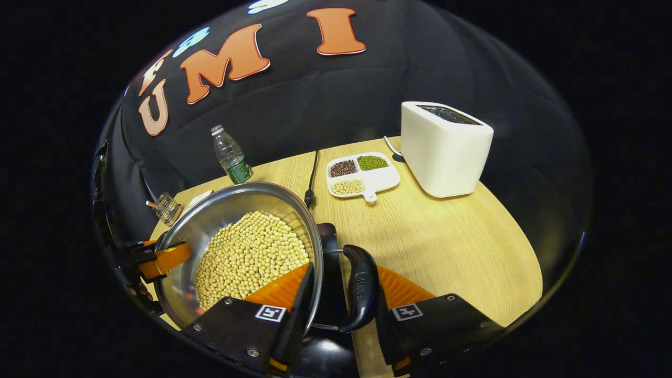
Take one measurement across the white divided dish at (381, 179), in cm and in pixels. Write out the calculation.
Actual size ≈ 16.9 cm
Opposite edges: (327, 183), (397, 173)
Size in the image = √((397 − 327)² + (183 − 173)²) = 71 px
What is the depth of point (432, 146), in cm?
23.4
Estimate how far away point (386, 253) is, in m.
0.240
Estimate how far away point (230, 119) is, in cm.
42.9
